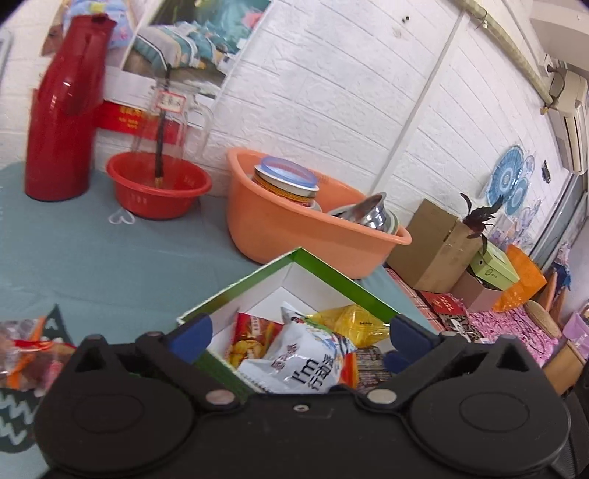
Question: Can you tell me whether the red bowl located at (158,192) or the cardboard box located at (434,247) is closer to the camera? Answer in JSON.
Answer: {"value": "red bowl"}

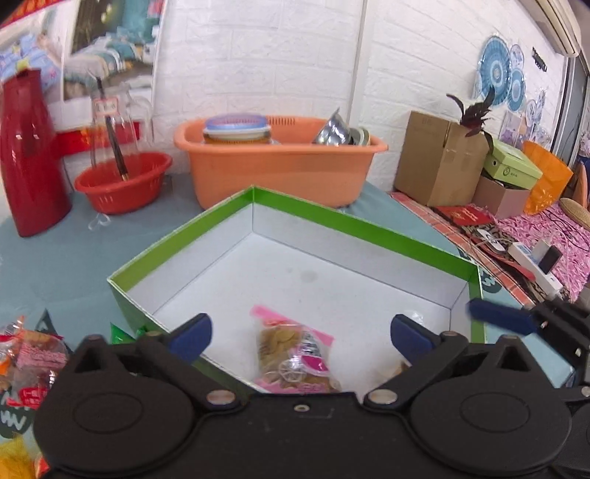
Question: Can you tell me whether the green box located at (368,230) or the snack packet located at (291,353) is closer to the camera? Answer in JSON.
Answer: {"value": "snack packet"}

